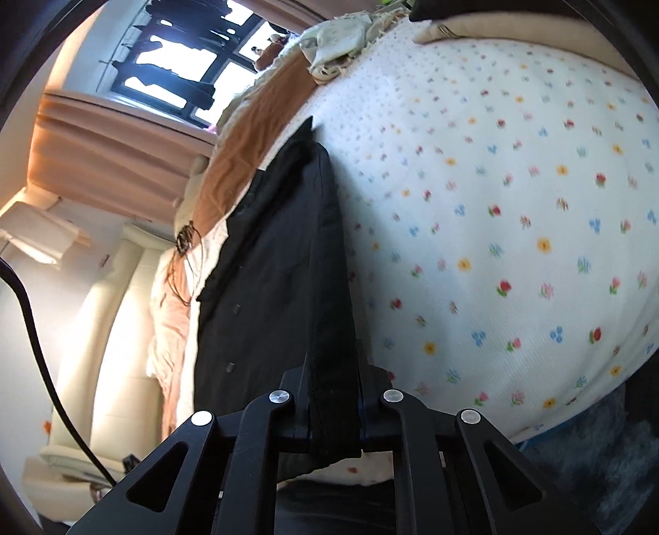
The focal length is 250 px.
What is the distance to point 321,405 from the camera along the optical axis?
7.6cm

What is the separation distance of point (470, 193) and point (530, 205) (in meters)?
0.04

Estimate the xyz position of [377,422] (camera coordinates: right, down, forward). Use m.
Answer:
(0.014, 0.044, 0.070)

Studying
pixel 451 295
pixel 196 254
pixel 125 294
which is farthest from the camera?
pixel 125 294

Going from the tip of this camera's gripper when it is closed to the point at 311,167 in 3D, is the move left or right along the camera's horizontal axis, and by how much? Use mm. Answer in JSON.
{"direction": "left", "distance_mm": 29}

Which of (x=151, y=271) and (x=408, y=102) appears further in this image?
(x=151, y=271)

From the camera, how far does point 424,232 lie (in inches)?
5.22

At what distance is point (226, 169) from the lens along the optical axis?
2.715 feet

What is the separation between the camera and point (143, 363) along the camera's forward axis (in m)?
1.05

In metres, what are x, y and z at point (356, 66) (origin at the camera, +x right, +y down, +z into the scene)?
(0.053, -0.480, 0.406)

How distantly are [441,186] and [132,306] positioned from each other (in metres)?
1.74

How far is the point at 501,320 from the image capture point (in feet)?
0.28

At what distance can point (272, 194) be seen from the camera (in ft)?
1.24

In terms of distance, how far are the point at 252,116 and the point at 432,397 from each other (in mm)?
969

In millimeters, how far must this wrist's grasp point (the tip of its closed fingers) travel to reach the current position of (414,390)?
46

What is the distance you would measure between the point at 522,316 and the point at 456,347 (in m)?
0.03

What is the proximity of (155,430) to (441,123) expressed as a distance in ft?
4.81

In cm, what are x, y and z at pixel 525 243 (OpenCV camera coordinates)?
(8.3, -1.7, 8.4)

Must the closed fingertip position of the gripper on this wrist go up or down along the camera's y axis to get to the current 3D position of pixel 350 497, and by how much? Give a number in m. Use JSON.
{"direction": "down", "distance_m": 0.102}

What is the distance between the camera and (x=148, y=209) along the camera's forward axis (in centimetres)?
153.4

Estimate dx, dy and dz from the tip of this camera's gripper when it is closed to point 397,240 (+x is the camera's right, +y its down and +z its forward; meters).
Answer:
(0.038, -0.062, 0.019)

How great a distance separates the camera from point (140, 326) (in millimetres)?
1181

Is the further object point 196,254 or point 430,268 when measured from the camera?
point 196,254

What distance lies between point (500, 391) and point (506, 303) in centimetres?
3.6

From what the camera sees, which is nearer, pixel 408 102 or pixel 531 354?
pixel 531 354

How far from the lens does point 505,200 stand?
0.10 metres

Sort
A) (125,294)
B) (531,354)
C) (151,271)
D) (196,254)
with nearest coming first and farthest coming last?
(531,354) < (196,254) < (125,294) < (151,271)
